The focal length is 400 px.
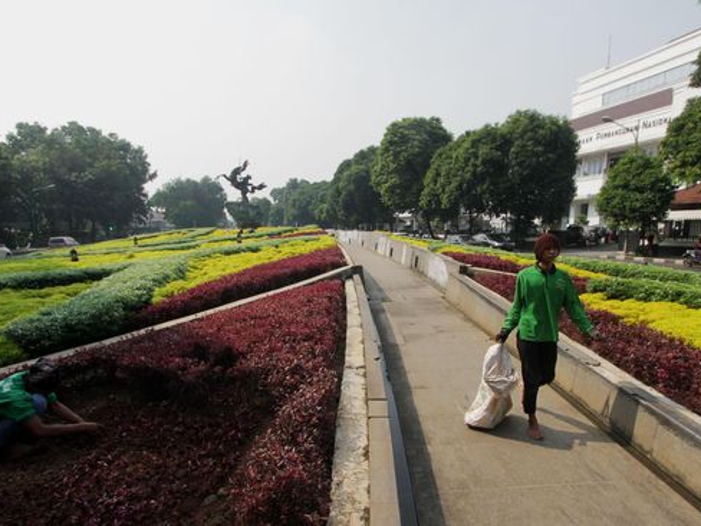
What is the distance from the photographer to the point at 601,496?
340 centimetres

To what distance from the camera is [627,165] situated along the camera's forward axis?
80.8ft

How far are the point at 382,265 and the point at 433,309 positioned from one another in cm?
951

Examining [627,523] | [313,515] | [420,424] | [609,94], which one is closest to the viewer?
[313,515]

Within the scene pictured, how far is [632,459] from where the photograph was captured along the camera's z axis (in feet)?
12.7

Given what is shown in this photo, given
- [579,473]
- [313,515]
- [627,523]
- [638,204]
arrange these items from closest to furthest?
[313,515]
[627,523]
[579,473]
[638,204]

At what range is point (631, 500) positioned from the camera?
3.34 m

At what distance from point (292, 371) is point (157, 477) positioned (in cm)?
180

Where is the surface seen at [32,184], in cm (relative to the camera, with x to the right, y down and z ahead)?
(-3146, -773, 4043)

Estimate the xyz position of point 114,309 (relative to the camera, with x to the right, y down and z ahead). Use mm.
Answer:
(-3920, 777, 6764)

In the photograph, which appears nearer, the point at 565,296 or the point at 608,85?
the point at 565,296

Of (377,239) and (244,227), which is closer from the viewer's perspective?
(377,239)

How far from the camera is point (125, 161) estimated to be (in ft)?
184

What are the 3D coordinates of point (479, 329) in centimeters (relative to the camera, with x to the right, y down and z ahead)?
(269, 140, 840)

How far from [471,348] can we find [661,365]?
3.07 metres

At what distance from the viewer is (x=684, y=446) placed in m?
3.36

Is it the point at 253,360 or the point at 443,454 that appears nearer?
the point at 443,454

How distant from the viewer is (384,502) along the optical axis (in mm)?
2834

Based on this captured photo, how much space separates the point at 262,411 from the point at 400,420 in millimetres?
1685

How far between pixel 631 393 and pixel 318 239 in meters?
20.2

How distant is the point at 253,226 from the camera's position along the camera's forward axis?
136ft

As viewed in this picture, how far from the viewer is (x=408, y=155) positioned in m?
41.3

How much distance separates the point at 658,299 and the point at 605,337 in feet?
8.32
